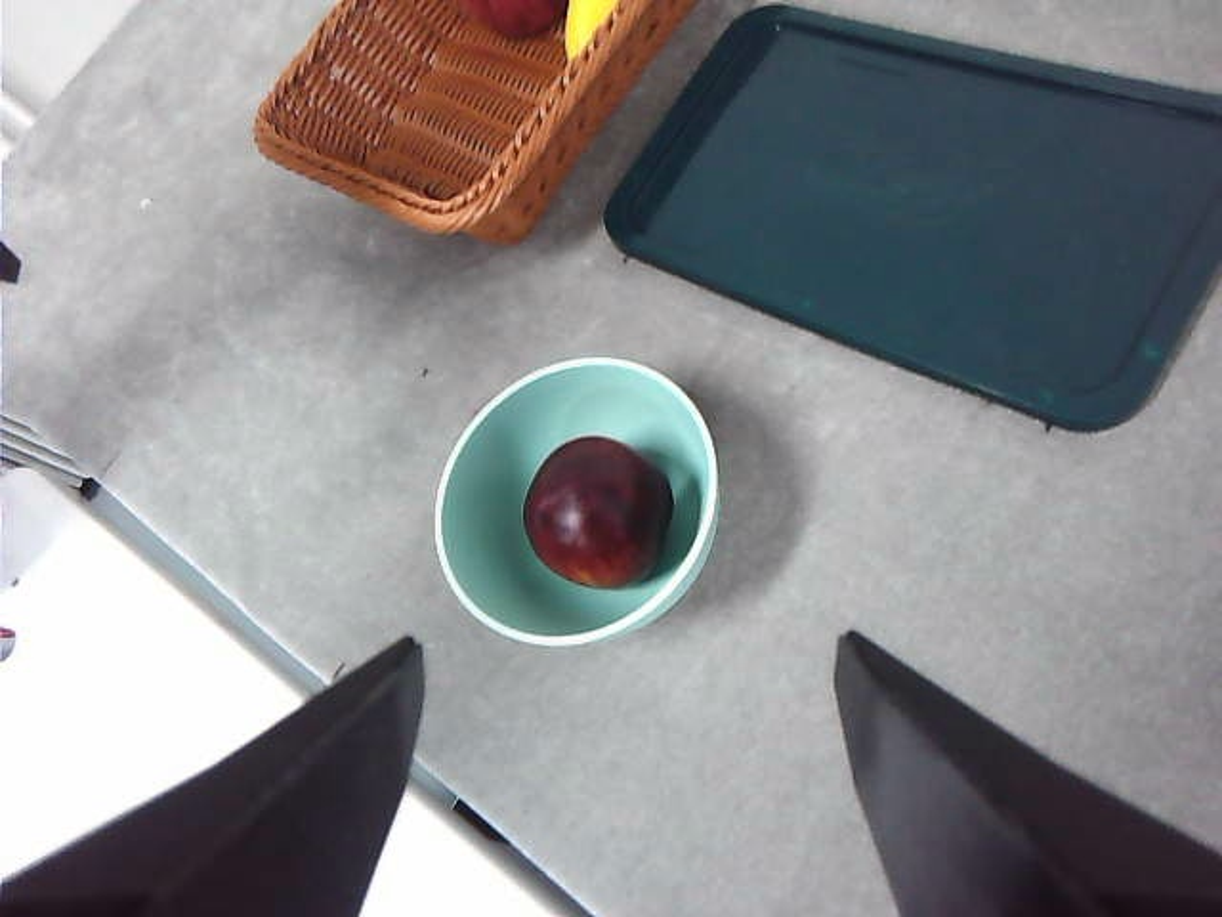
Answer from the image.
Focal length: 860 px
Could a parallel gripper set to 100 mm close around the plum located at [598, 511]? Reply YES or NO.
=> YES.
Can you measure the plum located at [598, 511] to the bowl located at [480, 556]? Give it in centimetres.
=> 6.7
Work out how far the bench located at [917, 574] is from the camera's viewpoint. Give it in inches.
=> 13.2
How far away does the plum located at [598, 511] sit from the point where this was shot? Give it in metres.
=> 0.331
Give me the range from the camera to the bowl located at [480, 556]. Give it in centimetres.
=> 36.8
